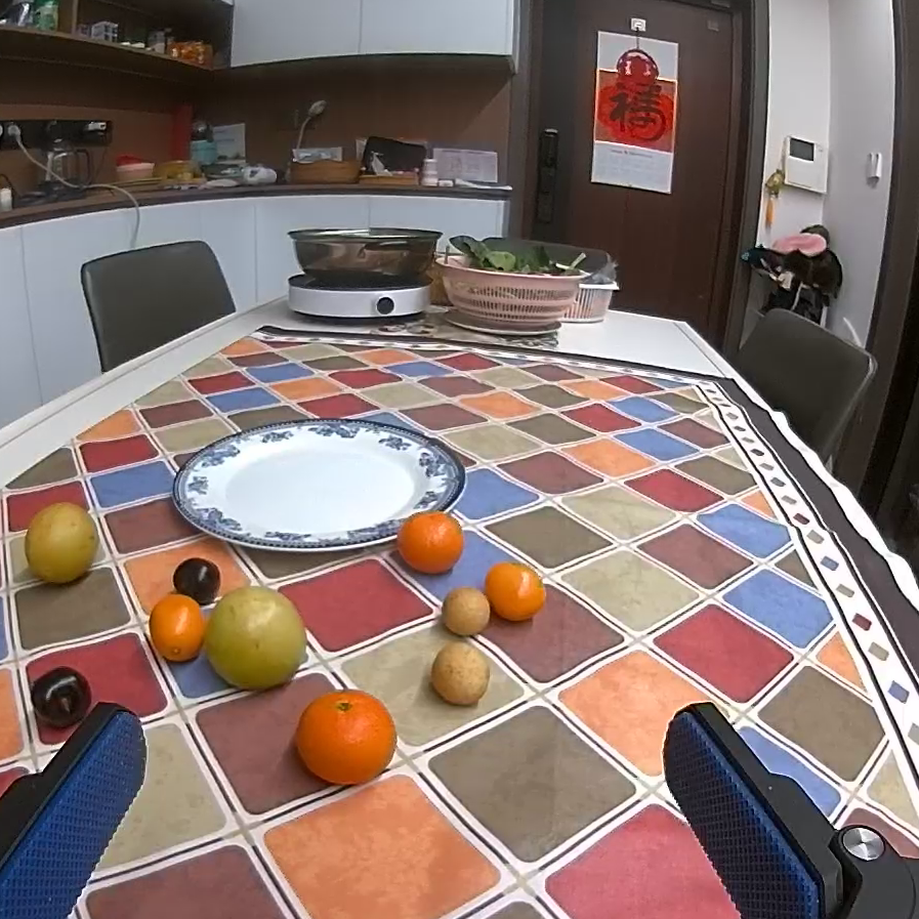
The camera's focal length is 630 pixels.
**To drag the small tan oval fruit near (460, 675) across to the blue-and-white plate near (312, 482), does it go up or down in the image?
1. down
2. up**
2

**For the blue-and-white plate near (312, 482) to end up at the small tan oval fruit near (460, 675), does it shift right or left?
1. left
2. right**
2

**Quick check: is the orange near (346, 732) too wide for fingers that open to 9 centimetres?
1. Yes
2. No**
2

